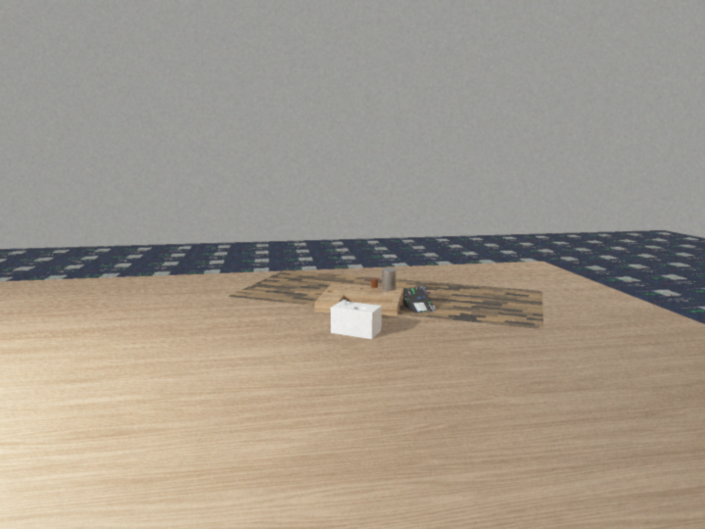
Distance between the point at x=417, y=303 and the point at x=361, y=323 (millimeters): 177 mm
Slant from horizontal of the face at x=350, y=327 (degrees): 90 degrees
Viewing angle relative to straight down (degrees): 78 degrees
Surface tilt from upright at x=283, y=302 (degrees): 90 degrees
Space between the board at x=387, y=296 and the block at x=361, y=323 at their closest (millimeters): 62 mm
